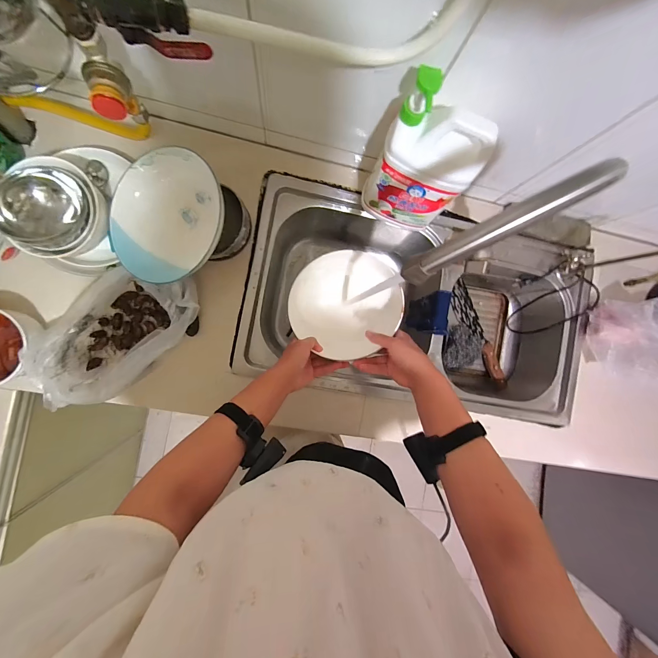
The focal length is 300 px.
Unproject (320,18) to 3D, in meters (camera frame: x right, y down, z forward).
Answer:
(-0.012, -0.403, 0.387)

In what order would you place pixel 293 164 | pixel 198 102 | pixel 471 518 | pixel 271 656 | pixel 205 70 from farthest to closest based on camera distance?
1. pixel 293 164
2. pixel 198 102
3. pixel 205 70
4. pixel 471 518
5. pixel 271 656

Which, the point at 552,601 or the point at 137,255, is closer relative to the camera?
the point at 552,601

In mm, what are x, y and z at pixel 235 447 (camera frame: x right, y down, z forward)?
(-125, 157, 396)

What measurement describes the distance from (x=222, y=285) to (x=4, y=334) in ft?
1.22

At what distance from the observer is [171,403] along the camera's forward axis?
60.4cm

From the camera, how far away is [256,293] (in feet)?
1.91

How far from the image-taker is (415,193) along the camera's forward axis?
1.574ft

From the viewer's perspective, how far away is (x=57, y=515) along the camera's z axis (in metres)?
0.73

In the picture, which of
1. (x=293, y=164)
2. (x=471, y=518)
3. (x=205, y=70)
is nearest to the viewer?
(x=471, y=518)

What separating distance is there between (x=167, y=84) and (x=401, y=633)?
0.73m

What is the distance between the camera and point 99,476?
2.862 feet

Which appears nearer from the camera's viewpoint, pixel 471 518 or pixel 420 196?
pixel 471 518

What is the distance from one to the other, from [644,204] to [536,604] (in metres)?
0.82

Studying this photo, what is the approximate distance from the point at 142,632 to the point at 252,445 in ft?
0.82

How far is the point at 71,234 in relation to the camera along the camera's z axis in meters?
0.46

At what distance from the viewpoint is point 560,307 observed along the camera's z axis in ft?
2.21

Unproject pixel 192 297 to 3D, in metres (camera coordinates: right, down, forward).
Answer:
(-0.232, -0.053, 0.506)

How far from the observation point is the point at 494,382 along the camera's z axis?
2.526 ft

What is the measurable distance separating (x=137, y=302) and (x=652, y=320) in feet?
3.18

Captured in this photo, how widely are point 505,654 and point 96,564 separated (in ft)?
0.95

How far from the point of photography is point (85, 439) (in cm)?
77.7

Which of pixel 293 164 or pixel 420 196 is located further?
pixel 293 164
